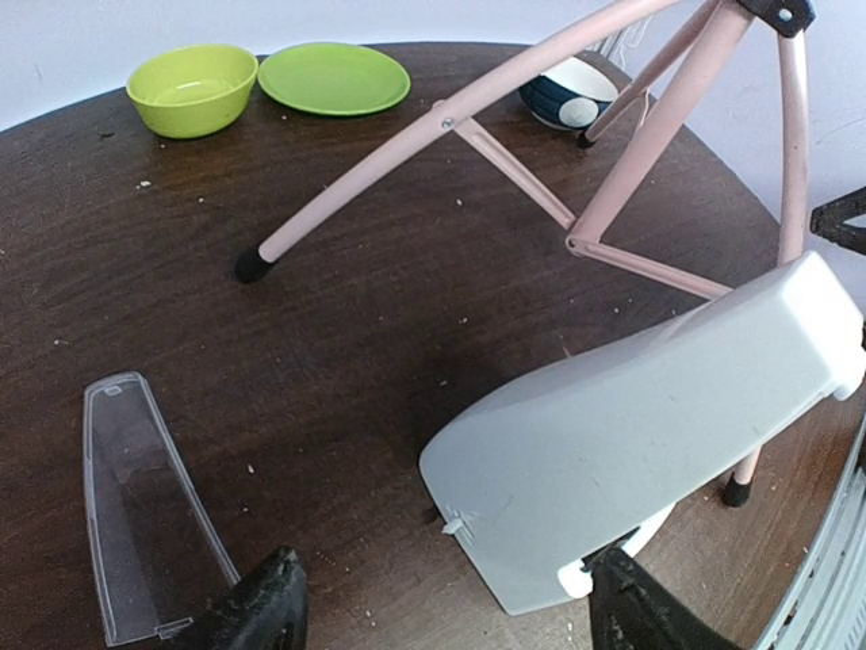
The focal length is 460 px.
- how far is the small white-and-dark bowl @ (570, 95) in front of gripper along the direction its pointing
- Approx. 404 mm.
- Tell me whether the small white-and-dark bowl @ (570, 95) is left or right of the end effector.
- Right.
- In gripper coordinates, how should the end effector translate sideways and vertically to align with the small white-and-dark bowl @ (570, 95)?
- Right: 120 mm, up: 144 mm.
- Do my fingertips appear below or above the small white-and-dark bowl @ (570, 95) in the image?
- Below.
